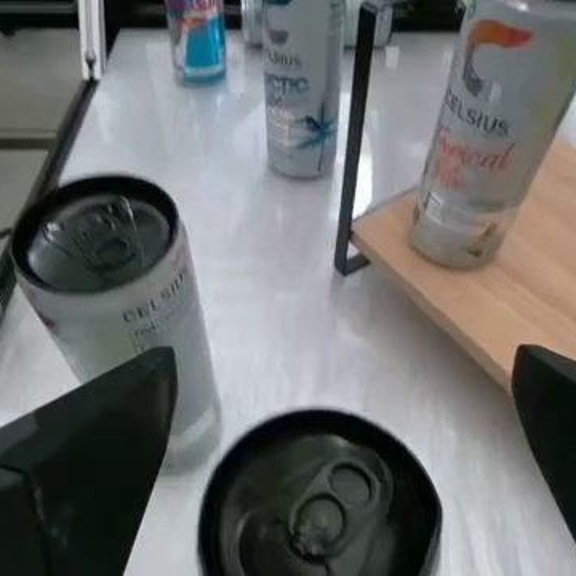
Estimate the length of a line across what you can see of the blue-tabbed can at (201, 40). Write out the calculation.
Actual size ≈ 4.9 cm
Endpoints: (171, 42), (224, 39)
Size in pixels = √((224 − 171)² + (42 − 39)²) = 53 px
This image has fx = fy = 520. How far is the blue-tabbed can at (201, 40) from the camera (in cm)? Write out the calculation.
Distance = focal length × actual size ÷ size in pixels = 520 × 4.9 ÷ 53 = 48.1 cm
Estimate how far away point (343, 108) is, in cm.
48.7
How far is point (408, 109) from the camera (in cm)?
49.2
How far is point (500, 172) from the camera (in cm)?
24.7
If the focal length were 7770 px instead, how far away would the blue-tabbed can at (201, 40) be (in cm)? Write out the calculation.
Distance = focal length × actual size ÷ size in pixels = 7770 × 4.9 ÷ 53 = 718.4 cm
